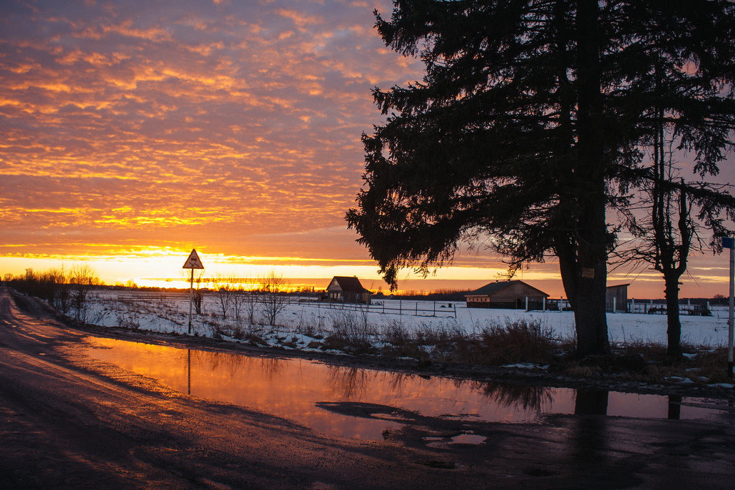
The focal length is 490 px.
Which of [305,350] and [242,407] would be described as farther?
[305,350]

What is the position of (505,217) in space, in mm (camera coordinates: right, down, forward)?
(3144, -620, 11164)

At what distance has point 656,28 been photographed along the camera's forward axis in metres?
11.5

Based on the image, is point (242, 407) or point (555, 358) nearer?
point (242, 407)

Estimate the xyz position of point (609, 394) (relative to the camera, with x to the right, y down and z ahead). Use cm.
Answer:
(437, 269, 896)

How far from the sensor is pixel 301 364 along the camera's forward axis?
12124 millimetres

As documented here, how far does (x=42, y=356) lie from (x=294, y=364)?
6.03m

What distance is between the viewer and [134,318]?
28006 mm

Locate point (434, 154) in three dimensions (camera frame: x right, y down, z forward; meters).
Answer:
(1.57, -2.12, 11.43)

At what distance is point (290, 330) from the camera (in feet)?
71.3

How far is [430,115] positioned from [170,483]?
10248mm

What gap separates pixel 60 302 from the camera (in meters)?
42.8

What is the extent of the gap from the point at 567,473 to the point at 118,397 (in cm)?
635

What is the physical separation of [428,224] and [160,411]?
307 inches

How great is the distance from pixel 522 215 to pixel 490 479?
26.1 ft

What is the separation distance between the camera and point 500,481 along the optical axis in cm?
435

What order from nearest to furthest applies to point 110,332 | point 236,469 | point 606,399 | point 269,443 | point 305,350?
point 236,469, point 269,443, point 606,399, point 305,350, point 110,332

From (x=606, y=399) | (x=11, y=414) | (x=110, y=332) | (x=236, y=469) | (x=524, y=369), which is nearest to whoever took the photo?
(x=236, y=469)

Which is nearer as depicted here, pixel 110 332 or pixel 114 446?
pixel 114 446

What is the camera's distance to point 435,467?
4.73 metres

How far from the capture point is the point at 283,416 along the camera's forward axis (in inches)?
262

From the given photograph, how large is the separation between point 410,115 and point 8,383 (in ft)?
33.8

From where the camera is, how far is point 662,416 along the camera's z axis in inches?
287
